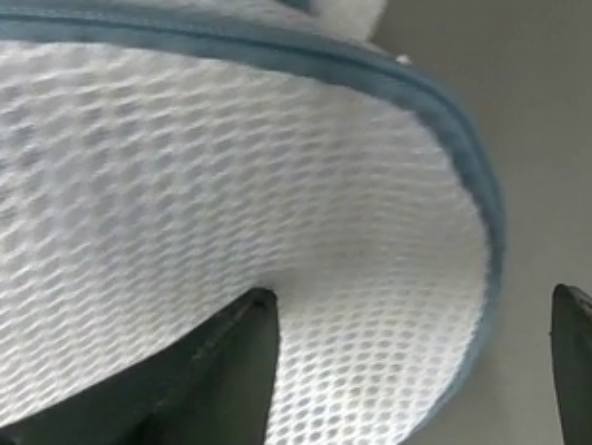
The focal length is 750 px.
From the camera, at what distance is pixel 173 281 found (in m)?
0.131

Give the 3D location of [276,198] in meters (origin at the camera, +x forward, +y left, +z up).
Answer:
(0.123, 0.003, 0.004)

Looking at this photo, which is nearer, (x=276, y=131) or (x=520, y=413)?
(x=276, y=131)

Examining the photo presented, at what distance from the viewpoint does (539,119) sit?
0.174 m

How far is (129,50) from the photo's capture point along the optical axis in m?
0.098

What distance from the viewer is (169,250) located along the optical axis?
0.126 metres

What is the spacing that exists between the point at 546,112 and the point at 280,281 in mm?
81

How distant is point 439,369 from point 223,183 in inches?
2.50

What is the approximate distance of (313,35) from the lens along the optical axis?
10.2 cm

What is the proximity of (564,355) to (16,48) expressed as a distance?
9.8 centimetres

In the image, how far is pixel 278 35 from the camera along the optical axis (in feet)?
0.329

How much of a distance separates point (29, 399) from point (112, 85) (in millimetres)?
65

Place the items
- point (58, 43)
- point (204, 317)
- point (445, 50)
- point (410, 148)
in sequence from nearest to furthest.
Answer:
point (58, 43) → point (410, 148) → point (204, 317) → point (445, 50)

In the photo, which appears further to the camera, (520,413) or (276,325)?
(520,413)

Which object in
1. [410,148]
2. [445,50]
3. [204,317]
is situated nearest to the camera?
[410,148]

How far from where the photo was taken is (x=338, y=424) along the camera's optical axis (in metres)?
0.158

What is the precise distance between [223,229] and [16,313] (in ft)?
0.116

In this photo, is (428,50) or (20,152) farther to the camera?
(428,50)

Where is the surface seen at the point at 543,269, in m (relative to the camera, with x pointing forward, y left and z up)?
(0.180, -0.061, -0.012)

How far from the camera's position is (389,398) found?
0.155 m

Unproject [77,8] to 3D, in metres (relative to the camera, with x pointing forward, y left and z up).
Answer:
(0.093, 0.026, 0.025)

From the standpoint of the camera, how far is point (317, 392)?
0.155 meters
